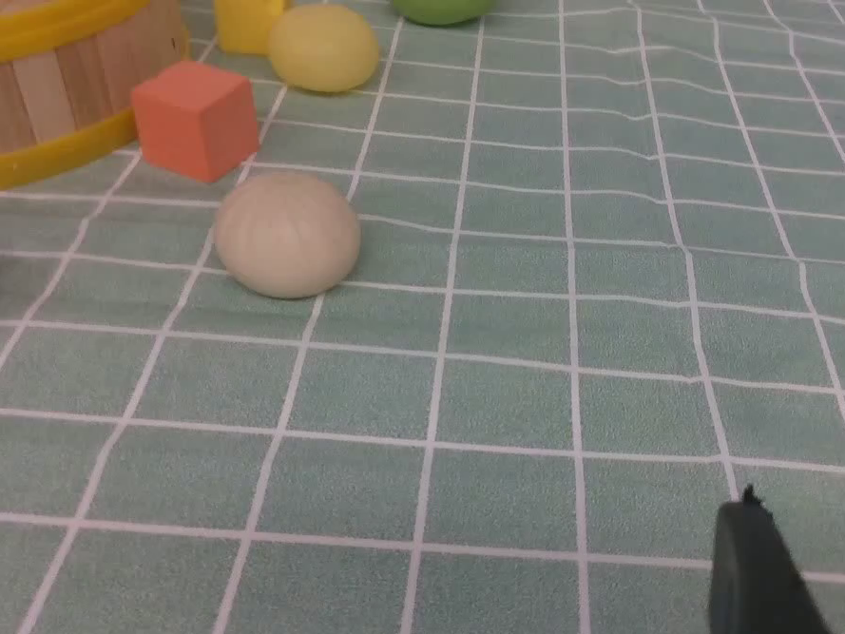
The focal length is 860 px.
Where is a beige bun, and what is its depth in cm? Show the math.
Position in the image: (288, 236)
Endpoints: (214, 222), (360, 246)
Span in pixels = √((360 − 214)² + (246 − 222)²) = 148 px
Physical span ≈ 5.2 cm
Distance from the camera = focal length × physical span ÷ span in pixels = 860 × 5.2 ÷ 148 = 30.2 cm
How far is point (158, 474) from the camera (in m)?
0.260
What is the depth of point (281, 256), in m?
0.304
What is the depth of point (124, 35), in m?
0.378
